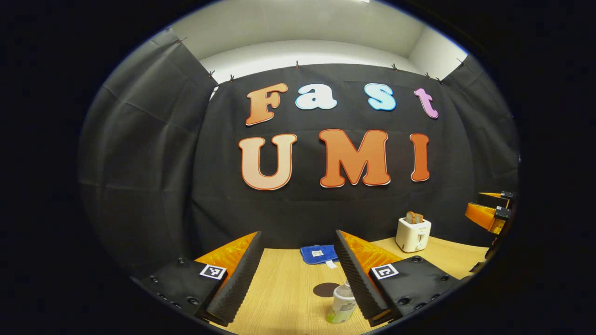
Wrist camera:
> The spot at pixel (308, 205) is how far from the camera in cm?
64.4cm
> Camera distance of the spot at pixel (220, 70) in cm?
101.5cm
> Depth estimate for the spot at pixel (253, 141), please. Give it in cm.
72.6cm
